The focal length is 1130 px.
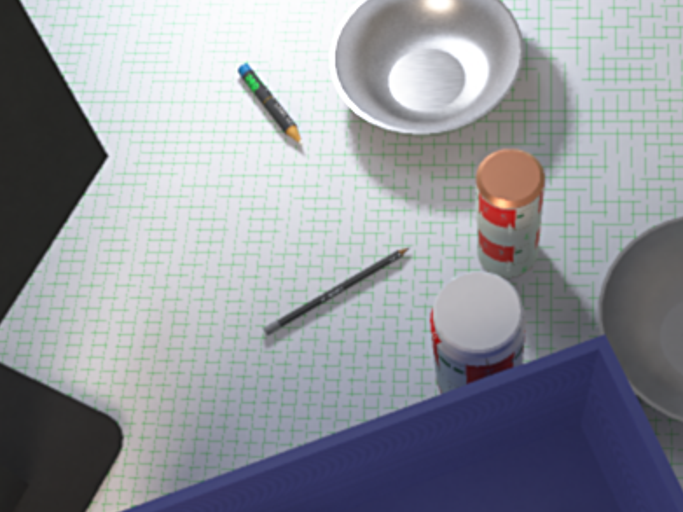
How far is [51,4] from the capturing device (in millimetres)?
1191

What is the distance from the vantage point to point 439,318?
0.83 metres

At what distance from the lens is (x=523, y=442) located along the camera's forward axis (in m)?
0.91

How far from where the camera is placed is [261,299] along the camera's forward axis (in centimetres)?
101.0

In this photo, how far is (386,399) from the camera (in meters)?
0.95

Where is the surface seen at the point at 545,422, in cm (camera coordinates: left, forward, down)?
(-15.9, 88.5, 12.9)

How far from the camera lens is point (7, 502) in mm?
923

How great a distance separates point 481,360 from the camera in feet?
2.74

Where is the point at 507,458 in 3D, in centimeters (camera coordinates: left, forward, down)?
(-13.4, 91.8, 16.4)

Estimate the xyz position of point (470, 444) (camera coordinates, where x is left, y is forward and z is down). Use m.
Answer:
(-0.099, 0.870, 0.145)

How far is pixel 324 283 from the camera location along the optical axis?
3.313ft

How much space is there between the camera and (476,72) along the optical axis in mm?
1085
